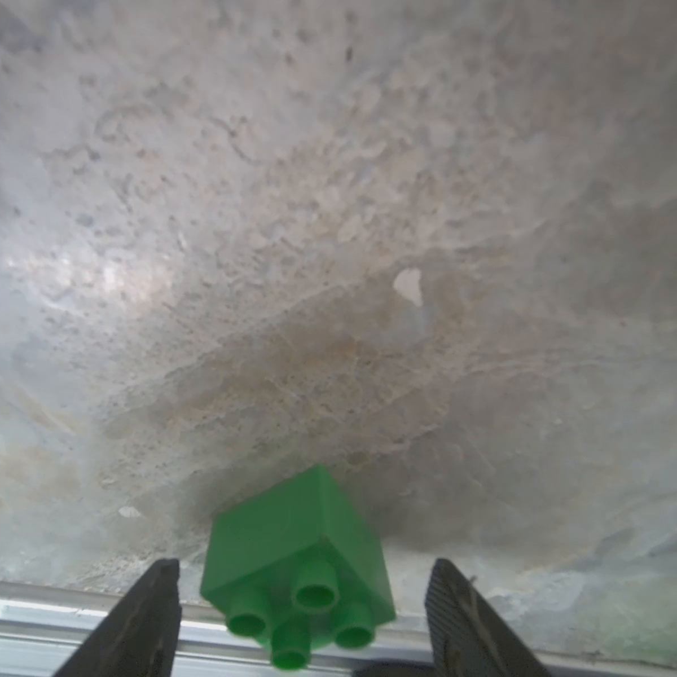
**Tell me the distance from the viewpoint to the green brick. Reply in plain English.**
Seen from the camera, the green brick lies at a depth of 77 millimeters.

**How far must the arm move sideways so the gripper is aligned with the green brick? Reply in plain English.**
Centering the tool tip on the green brick calls for a sideways translation of 2 millimeters left.

